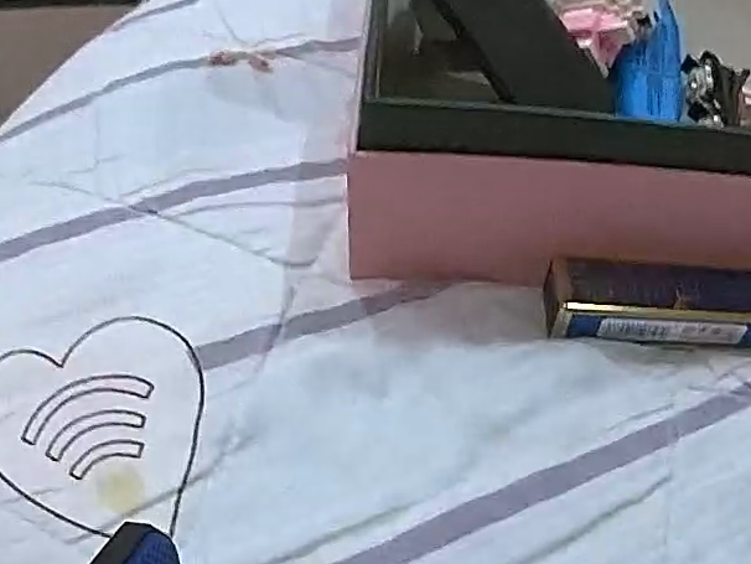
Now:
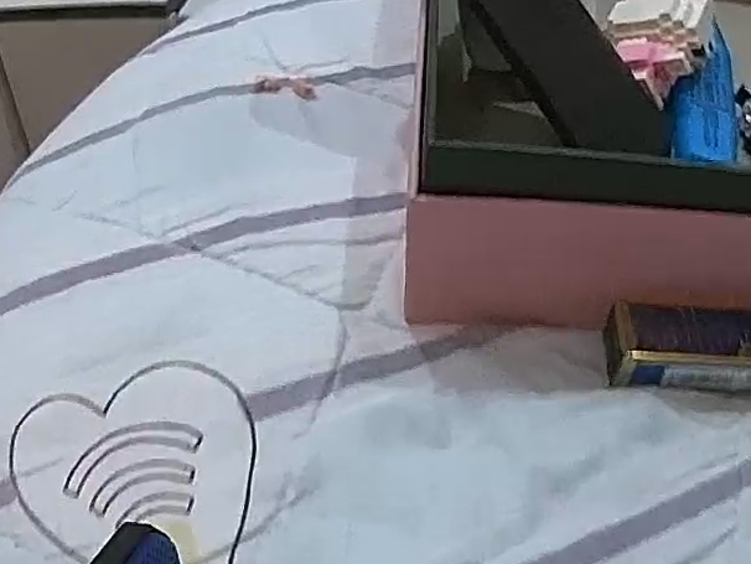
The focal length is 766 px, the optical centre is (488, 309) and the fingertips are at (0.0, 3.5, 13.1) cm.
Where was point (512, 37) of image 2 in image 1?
[455, 5]
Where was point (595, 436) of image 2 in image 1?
[531, 385]
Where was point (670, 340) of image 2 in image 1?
[607, 293]
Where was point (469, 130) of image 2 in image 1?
[408, 91]
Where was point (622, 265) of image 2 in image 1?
[560, 221]
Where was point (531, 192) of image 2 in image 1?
[468, 148]
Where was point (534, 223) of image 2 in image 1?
[473, 180]
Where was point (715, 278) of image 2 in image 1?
[653, 234]
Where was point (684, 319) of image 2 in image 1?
[621, 273]
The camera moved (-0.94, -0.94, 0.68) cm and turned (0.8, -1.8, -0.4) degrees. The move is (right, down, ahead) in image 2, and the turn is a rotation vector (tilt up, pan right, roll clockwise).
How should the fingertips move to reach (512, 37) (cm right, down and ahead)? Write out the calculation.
In image 1: (455, 5)
Lens distortion: noticeable, but triangulation still works here
With the camera's turn undone = (455, 5) rotated by (-0.8, 1.8, 0.4) degrees = (481, 17)
Parallax in x = 481 - 512 = -31 px
Pixels from centre = 481 - 488 = -7 px
Depth = (focal length · move right - pixels from centre · move ahead) / parallax = (766 · (-0.94) - (-7) · 0.68) / (-31) = (-720.04 - (-4.76)) / (-31) = -715.28 / (-31) = 23.1 cm
Right of the camera ≈ 0.8 cm
Down from the camera ≈ -8.6 cm
Offset = (right, down, depth) - fingertips = (0.8, -8.6, 23.1) - (0.0, 3.5, 13.1) = (0.8, -12.1, 10.0) cm
Would closing now pinch that exact spot? no
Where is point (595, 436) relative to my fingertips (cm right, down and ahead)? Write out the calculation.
In image 1: (531, 385)
Lens distortion: small
With the camera's turn undone = (531, 385) rotated by (-0.8, 1.8, 0.4) degrees = (555, 396)
Parallax in x = 555 - 595 = -40 px
Pixels from centre = 555 - 488 = 67 px
Depth = (focal length · move right - pixels from centre · move ahead) / parallax = (766 · (-0.94) - 67 · 0.68) / (-40) = (-720.04 - 45.56) / (-40) = -765.6 / (-40) = 19.1 cm
Right of the camera = (x - centre x) · depth / focal length = (595 - 488) · 19.1 / 766 = 2.7 cm
Down from the camera = (y - centre y) · depth / focal length = (436 - 309) · 19.1 / 766 = 3.2 cm
Offset = (right, down, depth) - fingertips = (2.7, 3.2, 19.1) - (0.0, 3.5, 13.1) = (2.7, -0.3, 6.0) cm
Would closing now pinch that exact spot? no
